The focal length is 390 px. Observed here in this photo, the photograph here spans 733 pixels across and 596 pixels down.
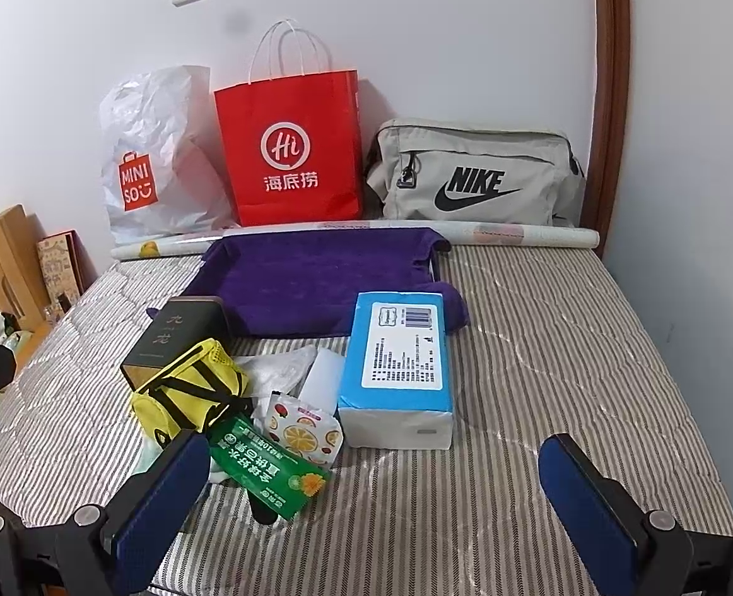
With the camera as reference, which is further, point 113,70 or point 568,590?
point 113,70

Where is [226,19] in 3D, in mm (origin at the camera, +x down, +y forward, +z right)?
(-539, 568, -270)

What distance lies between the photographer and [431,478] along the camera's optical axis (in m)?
0.288

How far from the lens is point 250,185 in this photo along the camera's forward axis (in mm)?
656

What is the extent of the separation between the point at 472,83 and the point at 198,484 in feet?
2.478

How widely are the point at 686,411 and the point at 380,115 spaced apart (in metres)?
0.687

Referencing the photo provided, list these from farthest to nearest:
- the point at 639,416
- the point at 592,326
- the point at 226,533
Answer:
the point at 592,326 → the point at 639,416 → the point at 226,533

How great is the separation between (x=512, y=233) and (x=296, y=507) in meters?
0.510

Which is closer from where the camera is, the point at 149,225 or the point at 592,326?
the point at 592,326

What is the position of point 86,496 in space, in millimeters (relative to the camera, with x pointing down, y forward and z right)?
(186, 266, -274)

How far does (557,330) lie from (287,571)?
38.9 cm

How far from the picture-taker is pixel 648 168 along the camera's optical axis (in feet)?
1.770

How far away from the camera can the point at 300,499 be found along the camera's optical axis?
25.7 cm

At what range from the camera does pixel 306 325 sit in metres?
0.434

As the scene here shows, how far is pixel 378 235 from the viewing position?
1.930 ft

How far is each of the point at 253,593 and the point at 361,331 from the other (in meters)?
0.245

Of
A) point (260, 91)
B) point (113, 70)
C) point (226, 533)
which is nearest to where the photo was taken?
point (226, 533)

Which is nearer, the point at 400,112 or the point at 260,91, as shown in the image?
the point at 260,91

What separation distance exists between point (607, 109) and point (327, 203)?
0.589m

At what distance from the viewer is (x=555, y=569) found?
0.209m

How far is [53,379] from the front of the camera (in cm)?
39.9

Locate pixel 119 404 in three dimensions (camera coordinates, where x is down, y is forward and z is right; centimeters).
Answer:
(11.5, 36.3, -28.1)

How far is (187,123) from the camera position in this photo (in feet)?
1.860
